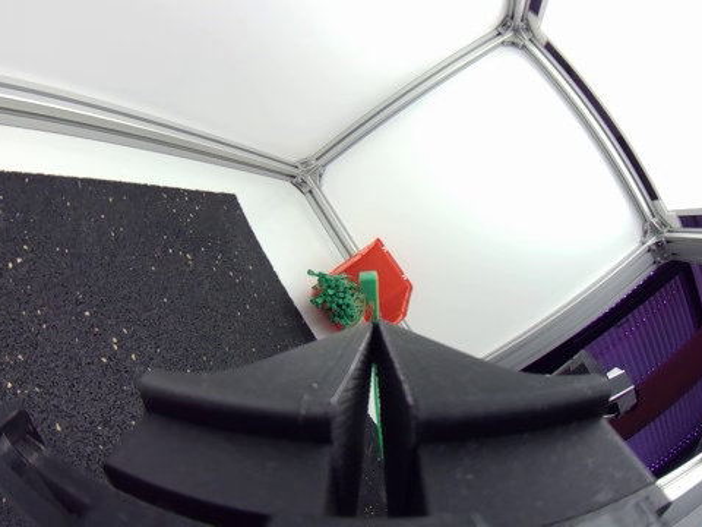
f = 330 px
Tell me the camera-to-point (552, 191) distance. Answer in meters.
0.719
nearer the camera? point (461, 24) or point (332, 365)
point (332, 365)
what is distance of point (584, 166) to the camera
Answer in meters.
0.679
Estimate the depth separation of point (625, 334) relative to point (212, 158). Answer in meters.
1.478
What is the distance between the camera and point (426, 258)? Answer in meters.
0.849
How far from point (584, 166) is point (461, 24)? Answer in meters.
0.482
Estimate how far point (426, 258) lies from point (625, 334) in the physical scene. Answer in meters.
2.490
